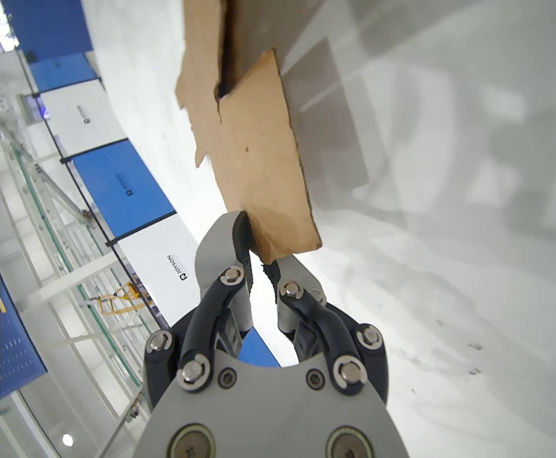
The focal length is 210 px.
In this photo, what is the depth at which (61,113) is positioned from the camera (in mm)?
2786

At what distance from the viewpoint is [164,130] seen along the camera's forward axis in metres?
0.285

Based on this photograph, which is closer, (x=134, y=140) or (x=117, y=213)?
(x=134, y=140)

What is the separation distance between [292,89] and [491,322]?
0.483ft

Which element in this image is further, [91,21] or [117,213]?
[117,213]

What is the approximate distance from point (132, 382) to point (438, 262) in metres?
6.895

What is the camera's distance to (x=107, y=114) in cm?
305.7

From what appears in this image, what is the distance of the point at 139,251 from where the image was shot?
2.619m

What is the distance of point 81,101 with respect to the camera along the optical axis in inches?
116.48

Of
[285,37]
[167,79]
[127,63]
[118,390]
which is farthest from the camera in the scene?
[118,390]

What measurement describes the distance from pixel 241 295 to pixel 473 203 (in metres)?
0.096

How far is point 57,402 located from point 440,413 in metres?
5.788

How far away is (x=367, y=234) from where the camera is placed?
0.118 meters

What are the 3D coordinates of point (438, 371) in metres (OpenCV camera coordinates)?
(0.107, 0.086, 0.123)

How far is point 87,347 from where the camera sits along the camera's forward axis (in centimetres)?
451.8

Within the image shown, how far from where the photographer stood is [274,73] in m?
0.087

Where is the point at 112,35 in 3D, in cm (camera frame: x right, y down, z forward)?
(-21.7, -27.4, 25.7)

